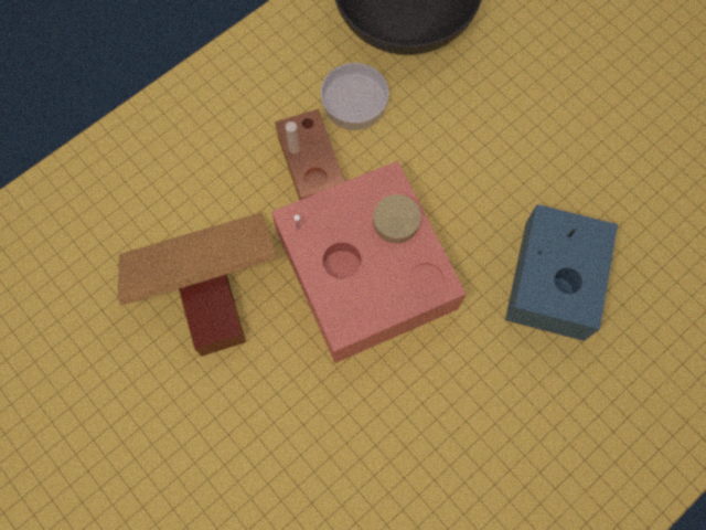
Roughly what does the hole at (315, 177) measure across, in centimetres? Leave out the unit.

2.8

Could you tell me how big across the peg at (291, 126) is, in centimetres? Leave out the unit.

1.2

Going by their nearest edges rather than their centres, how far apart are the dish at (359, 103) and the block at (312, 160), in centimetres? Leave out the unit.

1.2

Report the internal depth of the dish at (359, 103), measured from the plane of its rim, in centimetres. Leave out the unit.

2.0

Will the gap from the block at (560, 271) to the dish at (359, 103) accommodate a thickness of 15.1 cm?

Yes.

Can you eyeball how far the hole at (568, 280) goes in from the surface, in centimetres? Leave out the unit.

3.9

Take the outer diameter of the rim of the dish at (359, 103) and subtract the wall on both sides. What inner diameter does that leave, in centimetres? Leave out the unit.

8.2

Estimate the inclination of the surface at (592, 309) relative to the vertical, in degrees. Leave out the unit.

90

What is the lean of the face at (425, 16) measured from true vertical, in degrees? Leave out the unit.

90

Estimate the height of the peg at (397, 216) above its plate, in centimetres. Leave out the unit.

1.7

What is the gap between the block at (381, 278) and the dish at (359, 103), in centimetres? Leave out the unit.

8.1

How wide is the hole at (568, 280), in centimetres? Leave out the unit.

3.0

